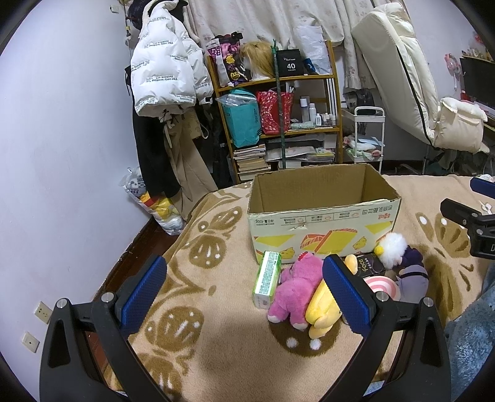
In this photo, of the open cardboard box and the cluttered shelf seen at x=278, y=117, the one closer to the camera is the open cardboard box.
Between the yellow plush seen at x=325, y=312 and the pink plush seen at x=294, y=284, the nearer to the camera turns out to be the yellow plush.
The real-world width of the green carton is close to 3.0 cm.
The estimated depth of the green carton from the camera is 24.4 cm.
